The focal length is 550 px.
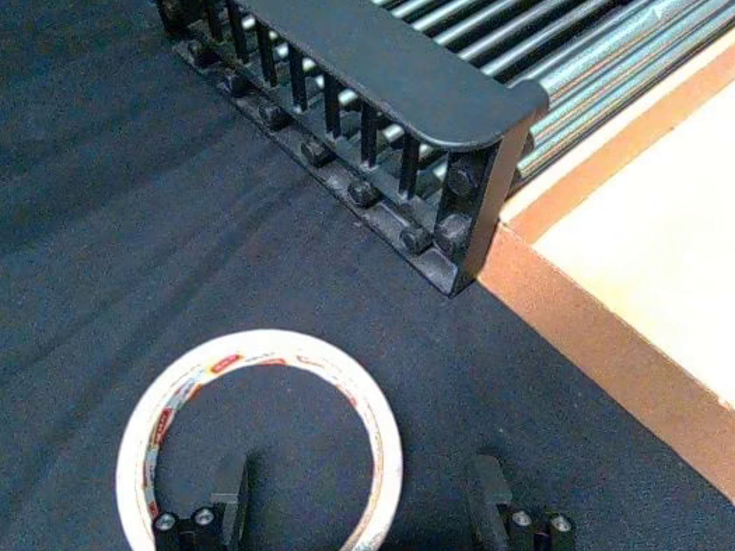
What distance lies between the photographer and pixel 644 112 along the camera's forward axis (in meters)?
0.22

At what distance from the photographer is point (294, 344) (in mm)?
197

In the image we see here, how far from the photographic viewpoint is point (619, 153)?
0.762 feet

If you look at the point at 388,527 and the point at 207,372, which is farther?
the point at 207,372

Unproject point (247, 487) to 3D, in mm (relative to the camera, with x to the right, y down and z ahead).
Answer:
(-38, 67, 169)

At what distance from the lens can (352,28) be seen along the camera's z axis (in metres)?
0.17

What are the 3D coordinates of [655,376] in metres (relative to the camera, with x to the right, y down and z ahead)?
(0.089, 0.032, 0.172)

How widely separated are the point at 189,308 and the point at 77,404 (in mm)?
54

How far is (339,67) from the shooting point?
0.16m

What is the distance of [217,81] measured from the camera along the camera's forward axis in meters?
0.29

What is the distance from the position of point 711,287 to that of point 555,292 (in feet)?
0.25

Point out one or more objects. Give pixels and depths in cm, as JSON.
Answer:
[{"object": "white tape", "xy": [268, 346], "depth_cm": 19.7}]

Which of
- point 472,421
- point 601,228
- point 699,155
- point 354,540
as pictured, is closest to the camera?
point 354,540

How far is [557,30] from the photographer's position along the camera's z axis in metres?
0.29

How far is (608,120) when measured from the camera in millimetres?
215

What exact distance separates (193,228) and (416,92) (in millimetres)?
126

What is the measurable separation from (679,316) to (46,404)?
0.24m
